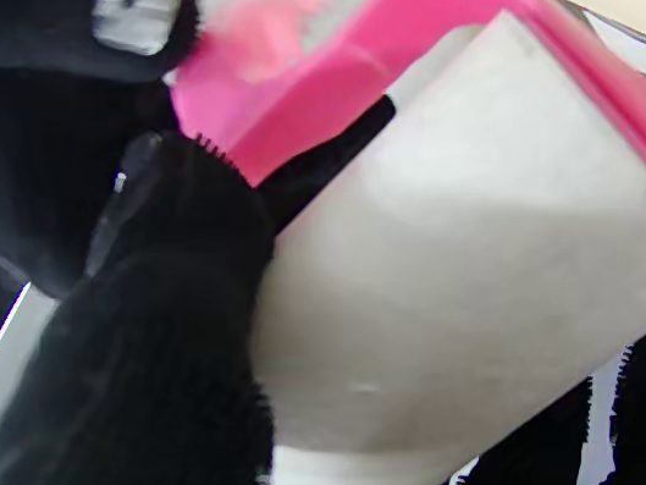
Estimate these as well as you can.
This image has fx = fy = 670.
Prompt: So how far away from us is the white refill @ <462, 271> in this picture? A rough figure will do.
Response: The camera is 0.09 metres from the white refill @ <462, 271>.

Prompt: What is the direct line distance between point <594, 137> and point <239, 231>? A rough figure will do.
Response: roughly 0.05 metres

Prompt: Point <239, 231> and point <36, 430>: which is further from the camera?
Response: It's point <239, 231>.

